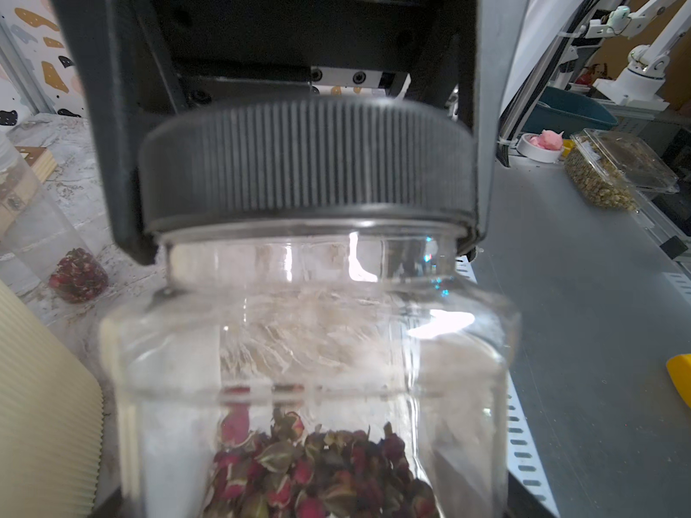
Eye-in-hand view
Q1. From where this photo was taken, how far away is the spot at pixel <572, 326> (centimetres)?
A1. Around 43.4 centimetres.

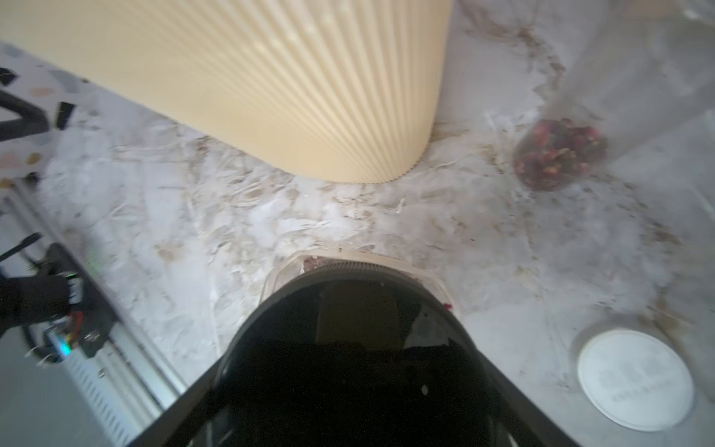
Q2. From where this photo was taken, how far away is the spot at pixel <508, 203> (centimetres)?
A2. Around 22.9 centimetres.

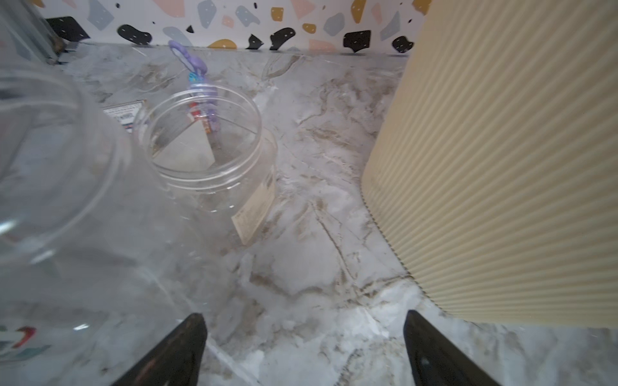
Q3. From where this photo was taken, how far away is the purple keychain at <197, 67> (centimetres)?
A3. Around 22.2 centimetres.

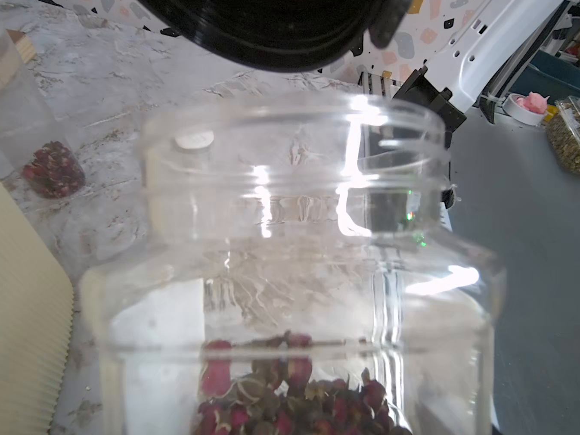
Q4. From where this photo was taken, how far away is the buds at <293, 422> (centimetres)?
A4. Around 7.1 centimetres.

